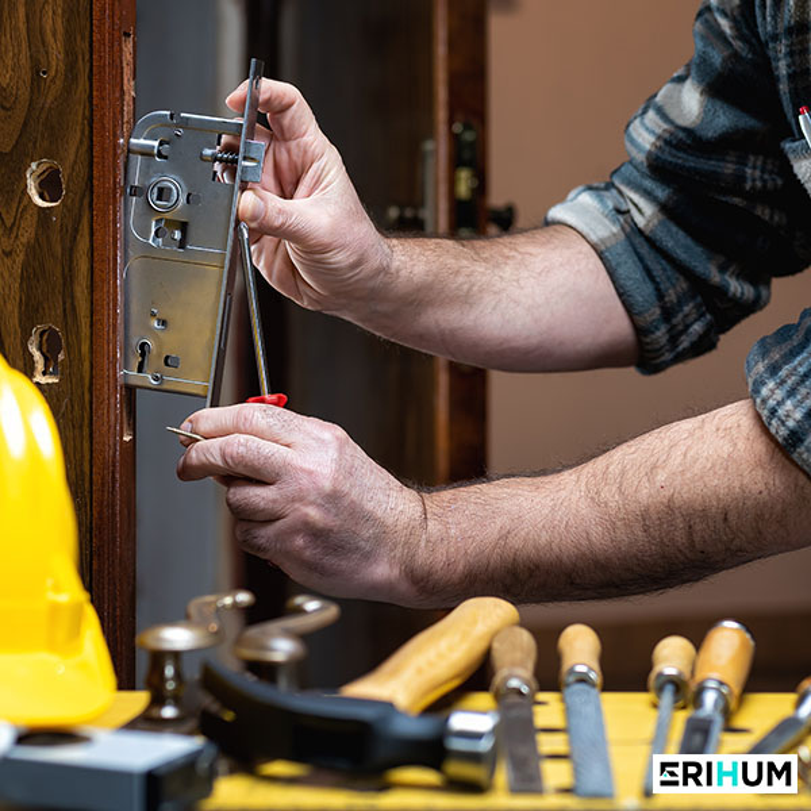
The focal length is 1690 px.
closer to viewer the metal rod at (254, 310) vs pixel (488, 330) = metal rod at (254, 310)
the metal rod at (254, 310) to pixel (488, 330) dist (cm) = 26.8
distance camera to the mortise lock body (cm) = 91.1
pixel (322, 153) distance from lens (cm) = 101.9
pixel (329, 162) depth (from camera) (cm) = 102.2
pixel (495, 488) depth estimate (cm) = 101.2
